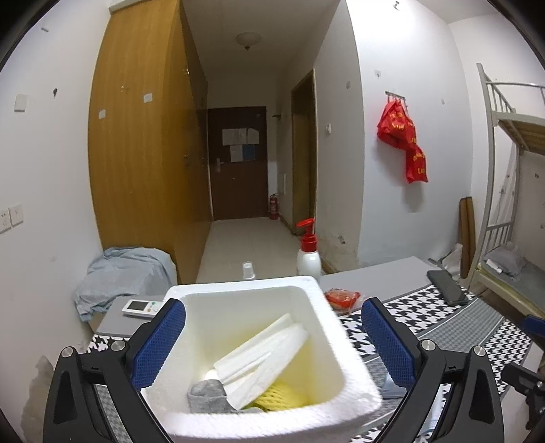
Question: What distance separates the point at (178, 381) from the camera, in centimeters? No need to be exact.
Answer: 15 centimeters

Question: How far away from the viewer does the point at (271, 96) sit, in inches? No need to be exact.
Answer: 136 inches

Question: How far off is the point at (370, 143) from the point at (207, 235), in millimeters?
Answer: 2425 millimeters

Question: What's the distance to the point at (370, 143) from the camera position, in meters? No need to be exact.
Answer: 1.25 meters

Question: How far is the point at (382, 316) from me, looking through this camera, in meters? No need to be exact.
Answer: 0.09 meters

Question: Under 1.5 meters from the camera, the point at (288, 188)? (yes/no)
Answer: No

